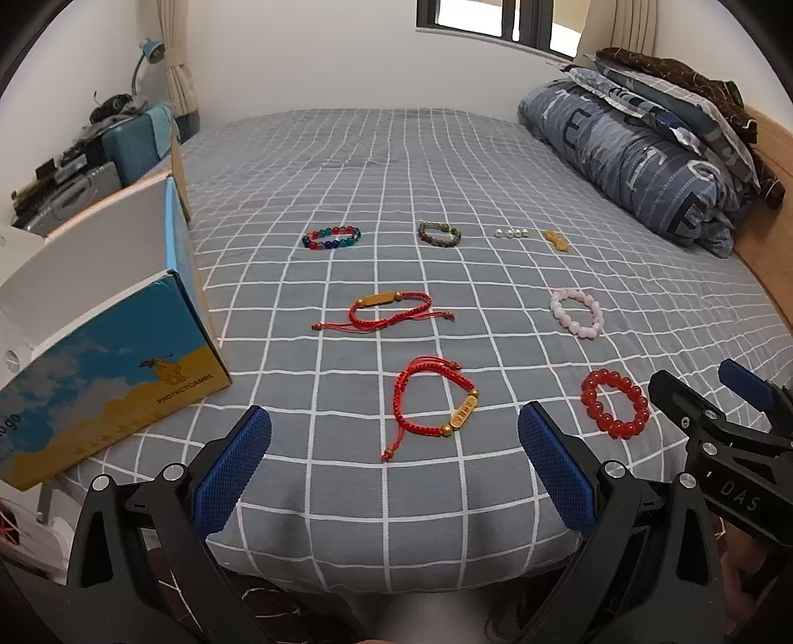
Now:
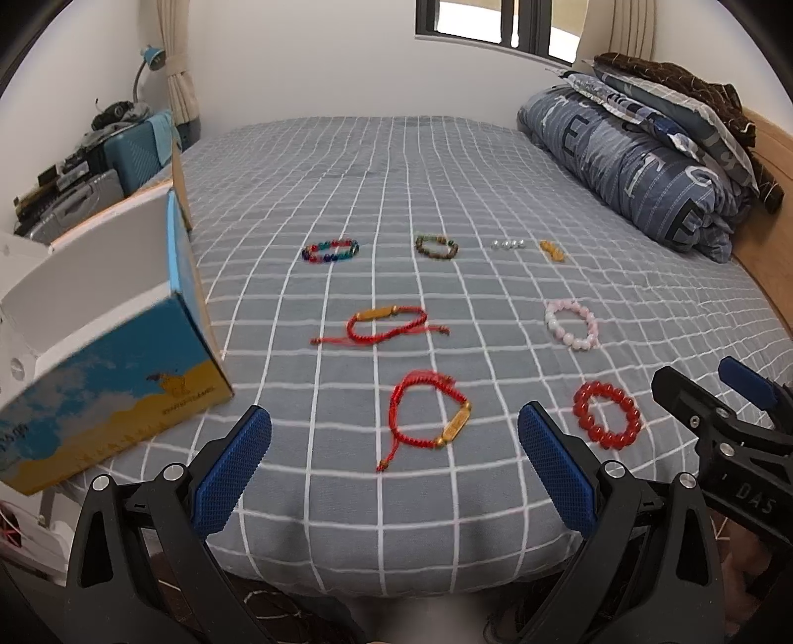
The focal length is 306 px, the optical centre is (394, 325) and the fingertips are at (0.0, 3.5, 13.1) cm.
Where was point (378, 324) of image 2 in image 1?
[381, 309]
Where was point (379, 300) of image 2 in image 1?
[382, 286]
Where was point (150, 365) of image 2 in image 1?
[144, 350]
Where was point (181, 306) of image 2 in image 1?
[178, 286]
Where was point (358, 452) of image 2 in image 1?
[361, 440]
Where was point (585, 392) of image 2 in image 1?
[592, 381]
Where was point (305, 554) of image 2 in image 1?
[306, 549]
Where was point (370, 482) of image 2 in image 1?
[375, 472]
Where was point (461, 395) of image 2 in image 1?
[467, 382]
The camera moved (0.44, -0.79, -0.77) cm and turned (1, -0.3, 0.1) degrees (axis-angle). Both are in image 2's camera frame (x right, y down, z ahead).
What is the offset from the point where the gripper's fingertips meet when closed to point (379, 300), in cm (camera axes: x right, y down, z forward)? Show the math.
Same point in image 1: (382, 286)
Lens distortion: small
Without the rotation = (382, 286) rotated by (-1, 0.3, -0.1) degrees = (384, 291)
Parallax in y = 291 - 300 = -9 px, too small to triangulate
Estimated depth ≈ 30.8 cm
Right of the camera = (x - centre x) × depth / focal length = (379 - 394) × 30.8 / 306 = -1.5 cm
Down from the camera = (y - centre y) × depth / focal length = (300 - 325) × 30.8 / 306 = -2.5 cm
Offset = (right, down, depth) - fingertips = (-1.5, -2.5, 30.8) - (0.0, 3.5, 13.1) = (-1.5, -6.0, 17.7) cm
Between the fingers? no
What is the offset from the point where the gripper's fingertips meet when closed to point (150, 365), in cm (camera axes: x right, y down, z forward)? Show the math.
Same point in image 1: (144, 350)
Lens distortion: too large to triangulate
Estimated depth ≈ 15.5 cm
Right of the camera ≈ -16.3 cm
Down from the camera ≈ 2.6 cm
Offset = (right, down, depth) - fingertips = (-16.3, 2.6, 15.5) - (0.0, 3.5, 13.1) = (-16.3, -0.9, 2.4) cm
Between the fingers? no
